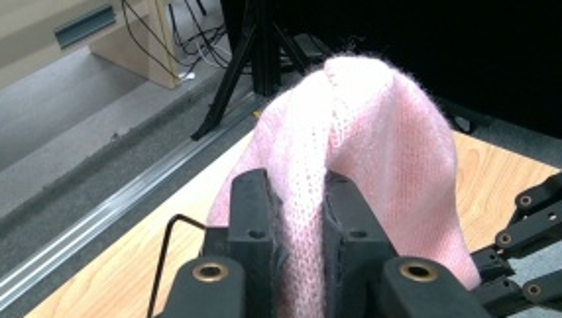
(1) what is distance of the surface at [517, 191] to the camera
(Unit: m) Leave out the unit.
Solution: 0.48
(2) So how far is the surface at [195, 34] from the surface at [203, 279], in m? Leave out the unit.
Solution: 2.06
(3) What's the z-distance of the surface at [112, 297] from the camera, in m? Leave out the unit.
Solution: 0.39
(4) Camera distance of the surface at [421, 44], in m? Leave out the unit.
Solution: 1.36
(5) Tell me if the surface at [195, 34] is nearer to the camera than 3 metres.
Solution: yes
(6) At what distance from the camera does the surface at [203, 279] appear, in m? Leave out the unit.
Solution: 0.07
